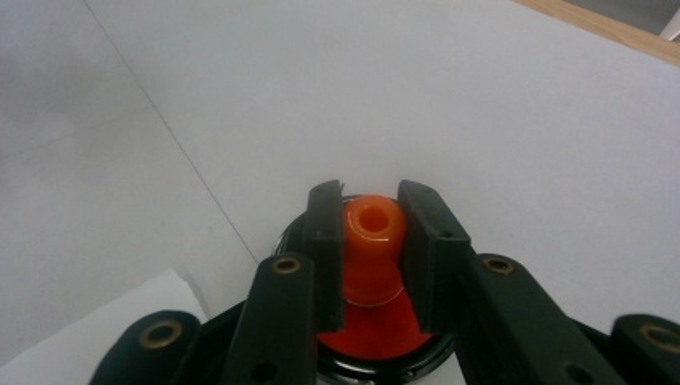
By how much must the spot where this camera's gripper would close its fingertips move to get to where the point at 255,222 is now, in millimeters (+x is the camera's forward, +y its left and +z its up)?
(31, 43, -4)

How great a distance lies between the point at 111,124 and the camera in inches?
7.07

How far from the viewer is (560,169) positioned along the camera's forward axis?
0.17 m

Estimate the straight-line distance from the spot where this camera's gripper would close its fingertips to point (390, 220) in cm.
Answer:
1.9

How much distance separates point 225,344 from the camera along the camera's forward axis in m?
0.07

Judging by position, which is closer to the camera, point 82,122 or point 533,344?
point 533,344

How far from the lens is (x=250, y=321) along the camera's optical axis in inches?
2.23

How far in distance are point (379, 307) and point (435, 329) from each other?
19mm

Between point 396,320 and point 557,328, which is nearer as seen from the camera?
point 557,328

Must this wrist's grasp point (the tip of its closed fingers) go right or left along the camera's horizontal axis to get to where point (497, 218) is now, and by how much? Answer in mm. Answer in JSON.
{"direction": "right", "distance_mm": 58}

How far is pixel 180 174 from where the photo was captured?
0.16 m

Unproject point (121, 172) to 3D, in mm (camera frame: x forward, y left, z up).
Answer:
(159, 100, 10)

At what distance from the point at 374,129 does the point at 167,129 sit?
0.351 ft

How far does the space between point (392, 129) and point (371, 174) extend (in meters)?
0.04

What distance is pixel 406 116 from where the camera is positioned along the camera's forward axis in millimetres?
190

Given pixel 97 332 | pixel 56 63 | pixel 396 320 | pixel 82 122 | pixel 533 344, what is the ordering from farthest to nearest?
pixel 56 63
pixel 82 122
pixel 97 332
pixel 396 320
pixel 533 344

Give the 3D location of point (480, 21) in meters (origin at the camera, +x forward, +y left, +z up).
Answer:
(0.270, -0.111, 0.134)

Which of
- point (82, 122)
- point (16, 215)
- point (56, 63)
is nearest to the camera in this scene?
point (16, 215)

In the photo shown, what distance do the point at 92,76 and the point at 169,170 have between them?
0.10 m

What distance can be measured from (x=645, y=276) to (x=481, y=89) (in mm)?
127

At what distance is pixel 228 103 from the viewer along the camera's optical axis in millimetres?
194

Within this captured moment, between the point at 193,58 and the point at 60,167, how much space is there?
10.3 centimetres

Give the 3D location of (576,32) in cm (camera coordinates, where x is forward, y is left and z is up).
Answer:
(26.4, -18.2, 12.3)

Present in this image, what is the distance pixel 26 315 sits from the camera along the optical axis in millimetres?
117

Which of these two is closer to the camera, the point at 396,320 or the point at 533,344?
the point at 533,344

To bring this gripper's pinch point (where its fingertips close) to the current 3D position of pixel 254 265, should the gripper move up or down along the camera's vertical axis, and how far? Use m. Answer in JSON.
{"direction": "down", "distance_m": 0.019}

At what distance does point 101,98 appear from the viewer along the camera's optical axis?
0.632 feet
